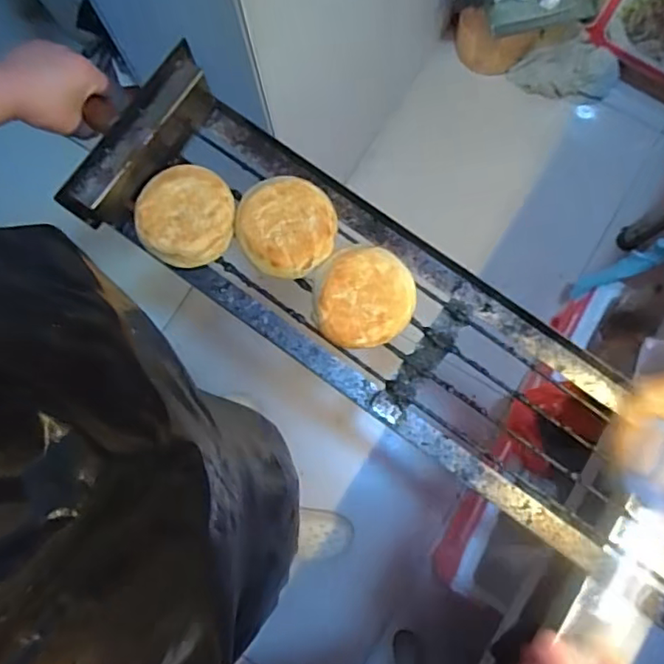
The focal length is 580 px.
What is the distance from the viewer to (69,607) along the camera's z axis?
0.226 meters

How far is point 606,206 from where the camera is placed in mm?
1541

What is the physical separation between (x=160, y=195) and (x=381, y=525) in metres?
1.054

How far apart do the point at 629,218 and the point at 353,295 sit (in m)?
1.246

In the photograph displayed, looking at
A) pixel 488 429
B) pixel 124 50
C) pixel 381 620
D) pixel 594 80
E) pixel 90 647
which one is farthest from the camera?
pixel 594 80

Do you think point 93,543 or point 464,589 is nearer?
point 93,543

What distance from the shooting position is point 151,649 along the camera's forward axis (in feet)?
0.853

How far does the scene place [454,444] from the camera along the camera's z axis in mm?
573

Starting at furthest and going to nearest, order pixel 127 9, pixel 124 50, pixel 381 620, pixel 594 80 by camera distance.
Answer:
pixel 594 80 → pixel 381 620 → pixel 124 50 → pixel 127 9

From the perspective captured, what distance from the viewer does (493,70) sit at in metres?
1.565

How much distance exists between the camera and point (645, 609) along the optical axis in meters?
0.555

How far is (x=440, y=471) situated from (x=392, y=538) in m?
0.200

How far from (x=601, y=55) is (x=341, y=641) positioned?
1598 mm

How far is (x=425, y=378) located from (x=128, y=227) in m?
0.347

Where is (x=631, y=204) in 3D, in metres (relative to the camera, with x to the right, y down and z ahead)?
(0.786, -0.334, 1.513)

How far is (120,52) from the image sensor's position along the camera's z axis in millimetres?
1039

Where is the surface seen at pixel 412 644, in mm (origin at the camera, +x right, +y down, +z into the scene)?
(185, 714, 1317)

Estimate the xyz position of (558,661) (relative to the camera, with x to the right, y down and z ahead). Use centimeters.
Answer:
(14.1, 20.5, 35.9)

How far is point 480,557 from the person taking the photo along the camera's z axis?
1.095 m

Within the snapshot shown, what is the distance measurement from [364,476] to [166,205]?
98.6 centimetres

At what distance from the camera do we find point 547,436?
57.1cm

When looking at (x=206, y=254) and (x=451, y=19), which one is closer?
(x=206, y=254)

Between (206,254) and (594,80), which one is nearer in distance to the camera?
(206,254)
